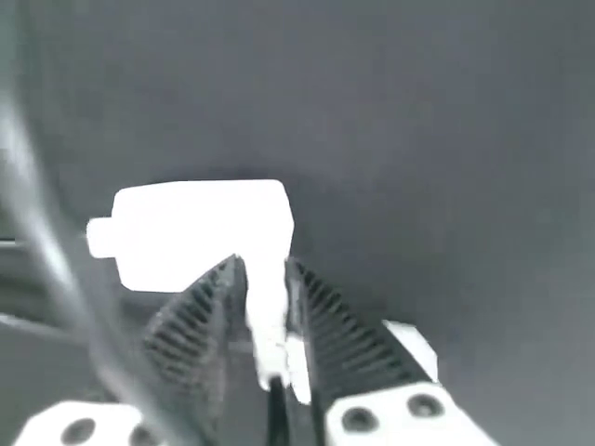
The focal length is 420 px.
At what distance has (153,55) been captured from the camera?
0.369 ft

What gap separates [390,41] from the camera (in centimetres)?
12.1

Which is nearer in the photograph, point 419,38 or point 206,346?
point 206,346

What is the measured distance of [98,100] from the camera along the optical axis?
11.4 centimetres

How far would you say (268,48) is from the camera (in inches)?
4.59

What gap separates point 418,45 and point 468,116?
28 mm

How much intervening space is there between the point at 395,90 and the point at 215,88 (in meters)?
0.053

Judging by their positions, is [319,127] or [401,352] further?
[319,127]

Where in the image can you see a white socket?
(200, 233)

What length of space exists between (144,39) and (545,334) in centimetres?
17.9

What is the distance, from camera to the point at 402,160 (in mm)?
134

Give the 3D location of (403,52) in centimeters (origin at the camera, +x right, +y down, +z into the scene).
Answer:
(3.2, -4.8, 12.3)

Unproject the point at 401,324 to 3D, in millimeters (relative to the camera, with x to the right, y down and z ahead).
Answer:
(41, 40, 159)

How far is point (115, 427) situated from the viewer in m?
0.071

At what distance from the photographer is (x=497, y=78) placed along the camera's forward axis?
0.130 meters

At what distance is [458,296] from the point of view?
0.156 m

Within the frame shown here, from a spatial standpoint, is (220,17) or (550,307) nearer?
(220,17)

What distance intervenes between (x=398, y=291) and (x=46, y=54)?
12.9 centimetres
